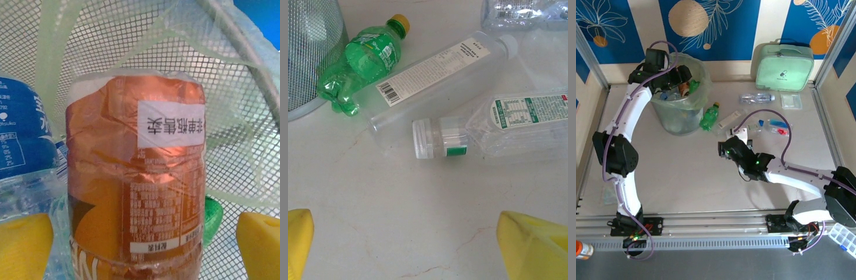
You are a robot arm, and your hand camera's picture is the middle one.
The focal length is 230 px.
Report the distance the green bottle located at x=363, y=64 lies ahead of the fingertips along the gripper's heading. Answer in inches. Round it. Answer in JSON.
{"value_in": 8}
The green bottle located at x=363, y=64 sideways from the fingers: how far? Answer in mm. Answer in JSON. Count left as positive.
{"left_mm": 49}
